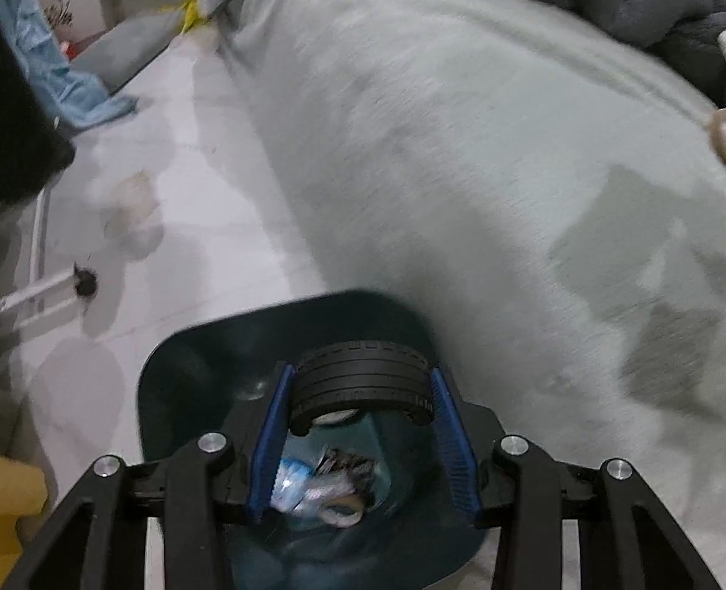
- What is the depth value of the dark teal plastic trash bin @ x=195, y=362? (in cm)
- 27.8 centimeters
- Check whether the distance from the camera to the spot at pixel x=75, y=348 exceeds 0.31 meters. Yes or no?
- yes
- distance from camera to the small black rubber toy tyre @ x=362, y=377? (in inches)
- 4.0 inches
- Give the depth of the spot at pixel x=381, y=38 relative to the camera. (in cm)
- 22.9 centimeters
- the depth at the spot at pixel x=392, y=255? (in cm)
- 26.2 centimeters
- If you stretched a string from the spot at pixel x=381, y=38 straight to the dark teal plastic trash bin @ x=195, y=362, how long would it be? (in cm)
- 29.4 centimeters
